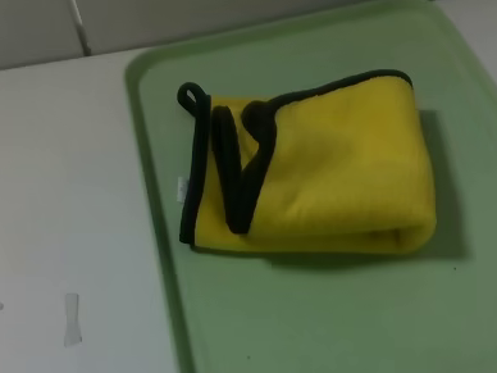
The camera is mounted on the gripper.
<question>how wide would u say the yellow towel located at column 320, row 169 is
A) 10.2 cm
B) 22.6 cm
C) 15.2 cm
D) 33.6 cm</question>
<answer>C) 15.2 cm</answer>
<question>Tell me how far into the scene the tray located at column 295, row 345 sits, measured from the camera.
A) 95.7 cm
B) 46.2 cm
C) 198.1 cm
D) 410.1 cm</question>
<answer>B) 46.2 cm</answer>
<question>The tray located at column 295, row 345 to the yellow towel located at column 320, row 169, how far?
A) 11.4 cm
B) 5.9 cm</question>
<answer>A) 11.4 cm</answer>
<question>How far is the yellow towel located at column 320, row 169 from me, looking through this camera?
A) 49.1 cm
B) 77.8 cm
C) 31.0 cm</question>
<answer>A) 49.1 cm</answer>
